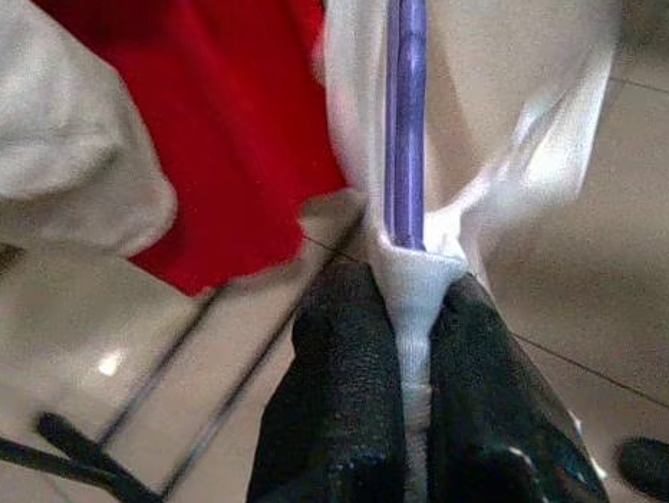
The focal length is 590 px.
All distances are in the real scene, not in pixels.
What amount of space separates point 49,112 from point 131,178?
12.9cm

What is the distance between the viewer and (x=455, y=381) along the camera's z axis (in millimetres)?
64

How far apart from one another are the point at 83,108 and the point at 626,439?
744 millimetres

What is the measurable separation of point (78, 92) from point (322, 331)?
42.2 cm

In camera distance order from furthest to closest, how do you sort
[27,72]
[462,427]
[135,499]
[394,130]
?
[135,499] > [27,72] > [394,130] > [462,427]

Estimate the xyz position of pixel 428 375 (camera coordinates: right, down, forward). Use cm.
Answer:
(1.1, 1.5, 7.0)

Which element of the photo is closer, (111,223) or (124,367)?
(111,223)

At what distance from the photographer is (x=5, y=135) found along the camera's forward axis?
0.393m

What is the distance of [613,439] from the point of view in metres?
0.759

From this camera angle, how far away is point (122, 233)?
0.597m

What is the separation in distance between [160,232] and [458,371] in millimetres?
613

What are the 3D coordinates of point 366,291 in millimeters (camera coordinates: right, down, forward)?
(4, 5, 75)

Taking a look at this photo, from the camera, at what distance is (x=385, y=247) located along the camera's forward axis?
7.6 cm

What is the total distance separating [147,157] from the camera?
0.553 m

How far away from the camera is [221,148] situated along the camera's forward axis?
0.627m

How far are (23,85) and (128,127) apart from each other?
4.24 inches

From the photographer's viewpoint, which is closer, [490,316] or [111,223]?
[490,316]

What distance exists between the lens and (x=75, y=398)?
3.248 ft

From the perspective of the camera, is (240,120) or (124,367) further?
(124,367)

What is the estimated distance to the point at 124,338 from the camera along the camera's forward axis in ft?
3.358

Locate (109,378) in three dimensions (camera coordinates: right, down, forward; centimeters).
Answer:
(-38.0, 21.6, 99.2)

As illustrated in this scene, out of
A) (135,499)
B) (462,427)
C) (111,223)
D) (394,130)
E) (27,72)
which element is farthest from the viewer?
(135,499)

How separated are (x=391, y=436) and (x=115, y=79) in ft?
1.580
